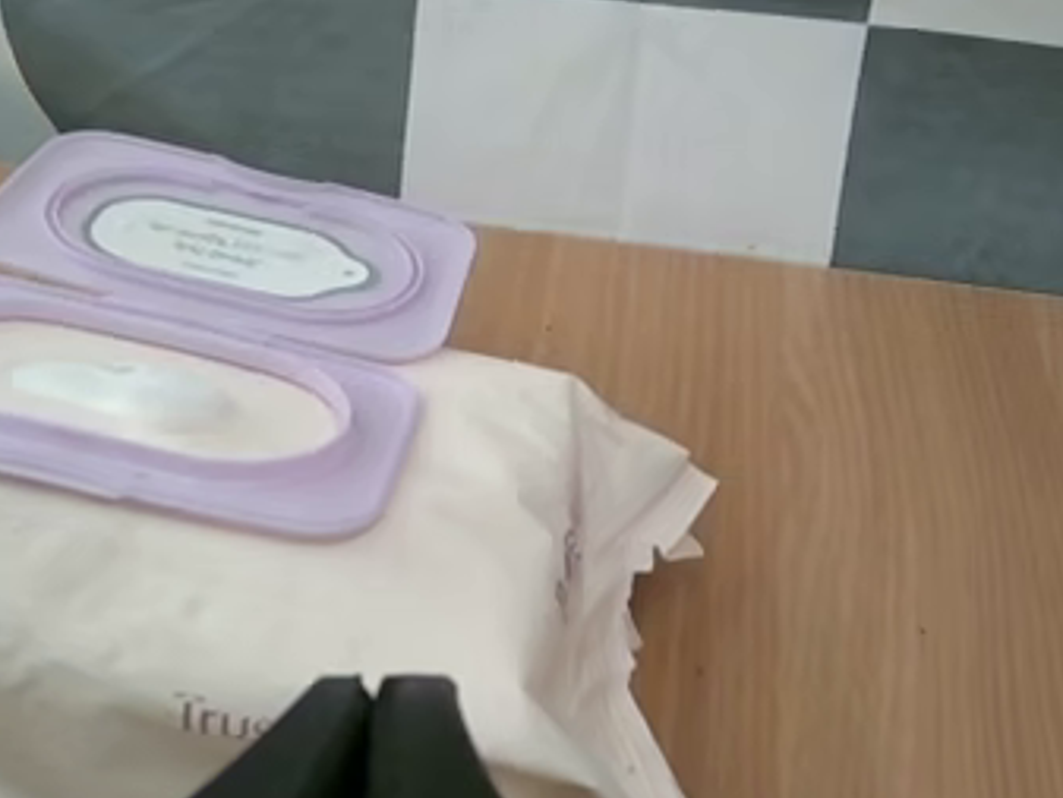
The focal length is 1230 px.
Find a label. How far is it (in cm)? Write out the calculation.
Position in the image: (175, 238)
Endpoints: (92, 219), (370, 279)
Span in pixels = √((370 − 92)² + (279 − 219)²) = 284 px
Real span ≈ 6.7 cm
Depth = focal length × real span / span in pixels = 1230 × 6.7 / 284 = 29.0 cm
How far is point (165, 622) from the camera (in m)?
0.191
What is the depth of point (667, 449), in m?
0.278
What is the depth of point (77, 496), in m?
0.202
